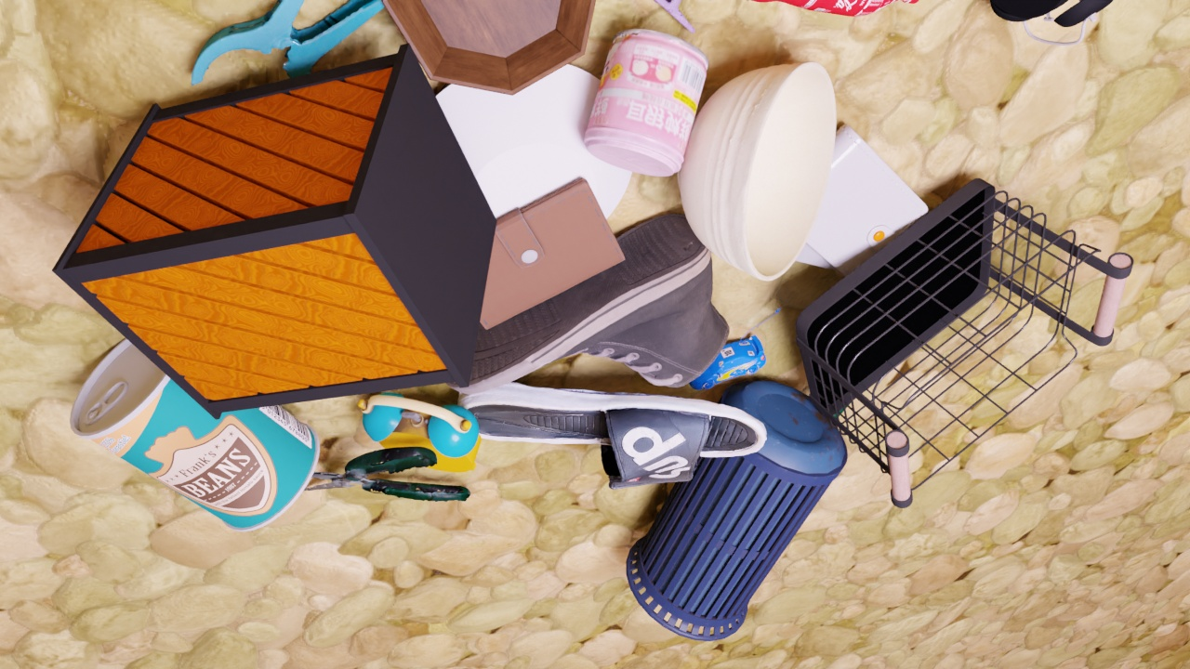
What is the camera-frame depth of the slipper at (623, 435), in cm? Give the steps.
Opposite edges: (462, 406), (767, 431)
Actual span across the line of sight ≈ 26.0 cm
Apparent span = √((767 - 462)² + (431 - 406)²) = 306 px
Focal length ≈ 850 px
Distance from the camera = focal length × actual span / apparent span = 850 × 26.0 / 306 = 72.2 cm
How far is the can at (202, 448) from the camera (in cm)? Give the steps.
Opposite edges: (93, 369), (301, 493)
Actual span across the line of sight ≈ 18.3 cm
Apparent span = √((301 - 93)² + (493 - 369)²) = 242 px
Distance from the camera = focal length × actual span / apparent span = 850 × 18.3 / 242 = 64.3 cm
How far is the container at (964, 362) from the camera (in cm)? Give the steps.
Opposite edges: (872, 459), (1128, 253)
Actual span across the line of sight ≈ 27.5 cm
Apparent span = √((1128 - 872)² + (459 - 253)²) = 329 px
Distance from the camera = focal length × actual span / apparent span = 850 × 27.5 / 329 = 71.0 cm
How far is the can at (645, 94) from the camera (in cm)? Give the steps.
Opposite edges: (666, 34), (627, 169)
Actual span across the line of sight ≈ 9.3 cm
Apparent span = √((666 - 627)² + (169 - 34)²) = 141 px
Distance from the camera = focal length × actual span / apparent span = 850 × 9.3 / 141 = 56.1 cm
